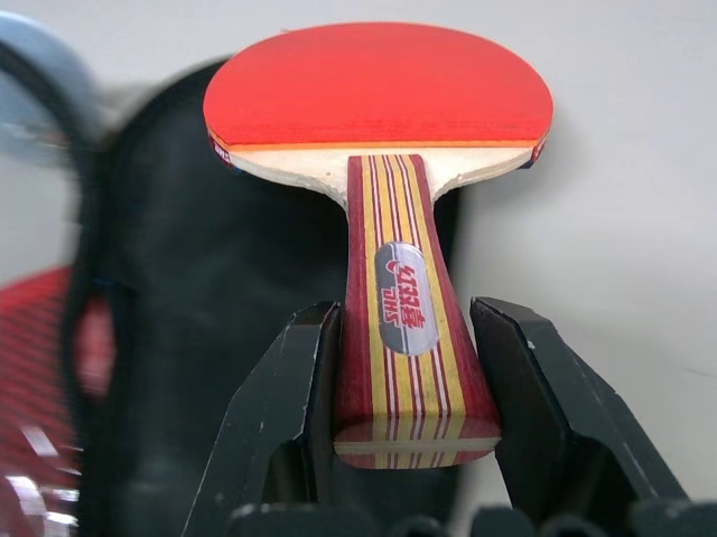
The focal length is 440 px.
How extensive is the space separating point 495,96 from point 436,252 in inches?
3.44

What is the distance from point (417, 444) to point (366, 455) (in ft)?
0.037

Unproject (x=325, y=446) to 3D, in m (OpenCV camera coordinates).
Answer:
(-0.004, 0.029, 0.071)

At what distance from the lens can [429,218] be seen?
115 millimetres

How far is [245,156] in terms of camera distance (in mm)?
146

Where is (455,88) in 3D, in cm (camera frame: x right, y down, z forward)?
(3.8, -6.7, 16.3)

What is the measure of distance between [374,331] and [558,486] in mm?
40

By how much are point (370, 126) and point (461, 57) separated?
0.057 metres

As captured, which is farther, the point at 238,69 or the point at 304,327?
the point at 238,69

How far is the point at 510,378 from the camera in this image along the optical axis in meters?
0.075

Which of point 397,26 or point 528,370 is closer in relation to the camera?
point 528,370

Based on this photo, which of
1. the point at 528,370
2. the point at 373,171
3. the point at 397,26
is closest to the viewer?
the point at 528,370

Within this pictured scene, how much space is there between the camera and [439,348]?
0.085 metres

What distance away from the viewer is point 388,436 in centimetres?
8.0

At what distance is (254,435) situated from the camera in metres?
0.060

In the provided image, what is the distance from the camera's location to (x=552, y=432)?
0.063m

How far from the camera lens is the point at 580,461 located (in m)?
0.061

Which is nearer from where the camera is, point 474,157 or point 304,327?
point 304,327

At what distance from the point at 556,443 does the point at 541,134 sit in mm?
119

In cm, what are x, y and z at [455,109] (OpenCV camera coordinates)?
(3.7, -5.7, 15.7)

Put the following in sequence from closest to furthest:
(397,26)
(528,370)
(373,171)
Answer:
(528,370)
(373,171)
(397,26)

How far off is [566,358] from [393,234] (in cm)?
5.1

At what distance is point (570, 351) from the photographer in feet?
0.234
